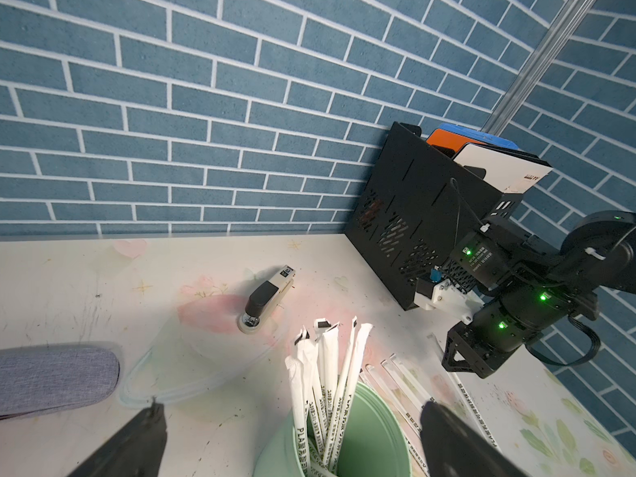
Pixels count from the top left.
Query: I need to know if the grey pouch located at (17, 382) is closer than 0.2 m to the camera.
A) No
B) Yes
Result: A
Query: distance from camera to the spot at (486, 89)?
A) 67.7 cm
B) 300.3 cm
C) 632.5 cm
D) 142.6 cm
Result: A
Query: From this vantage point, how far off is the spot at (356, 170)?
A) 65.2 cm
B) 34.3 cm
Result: A
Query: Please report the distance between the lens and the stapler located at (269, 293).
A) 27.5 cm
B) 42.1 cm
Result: B
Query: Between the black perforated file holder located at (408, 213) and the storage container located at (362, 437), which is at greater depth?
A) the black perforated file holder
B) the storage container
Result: A
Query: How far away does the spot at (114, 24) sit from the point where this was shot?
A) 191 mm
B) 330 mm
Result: B
